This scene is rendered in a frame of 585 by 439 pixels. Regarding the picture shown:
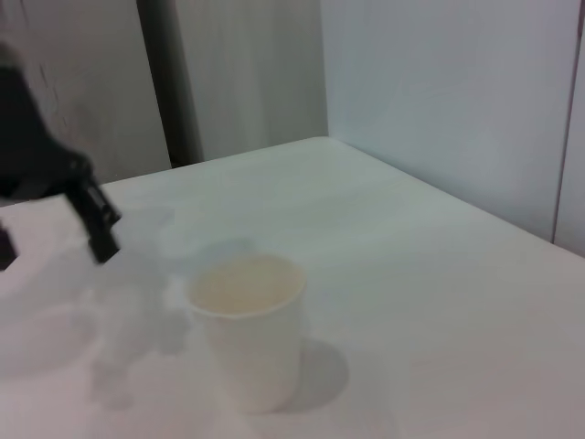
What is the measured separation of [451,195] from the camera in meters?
0.61

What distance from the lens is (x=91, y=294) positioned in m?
0.47

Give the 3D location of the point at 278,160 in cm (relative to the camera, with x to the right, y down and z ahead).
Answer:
(-2.7, -8.0, 73.4)

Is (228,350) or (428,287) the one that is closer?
(228,350)

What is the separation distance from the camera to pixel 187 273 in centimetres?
48.5

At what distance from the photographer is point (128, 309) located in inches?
17.40

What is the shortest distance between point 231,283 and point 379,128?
0.41 metres

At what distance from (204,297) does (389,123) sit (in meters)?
0.41

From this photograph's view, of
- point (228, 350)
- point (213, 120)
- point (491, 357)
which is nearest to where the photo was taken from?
point (228, 350)

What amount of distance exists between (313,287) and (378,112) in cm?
30.8

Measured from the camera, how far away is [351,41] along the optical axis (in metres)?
0.69

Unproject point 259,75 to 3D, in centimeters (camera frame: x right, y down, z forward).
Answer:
(-8.9, -32.7, 124.7)

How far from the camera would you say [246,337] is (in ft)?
0.99

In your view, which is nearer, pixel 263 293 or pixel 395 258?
pixel 263 293

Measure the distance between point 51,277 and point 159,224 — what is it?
12.1cm

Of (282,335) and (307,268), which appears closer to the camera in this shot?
(282,335)

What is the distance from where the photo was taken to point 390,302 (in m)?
0.43

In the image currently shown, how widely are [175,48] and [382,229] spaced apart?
4.777 feet

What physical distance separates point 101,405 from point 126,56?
154.3 cm

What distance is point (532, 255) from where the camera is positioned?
47.9cm

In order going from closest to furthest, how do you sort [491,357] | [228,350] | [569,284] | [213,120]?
1. [228,350]
2. [491,357]
3. [569,284]
4. [213,120]

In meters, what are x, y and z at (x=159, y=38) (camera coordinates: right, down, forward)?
(-0.483, -0.632, 1.936)

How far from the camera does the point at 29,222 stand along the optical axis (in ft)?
1.97
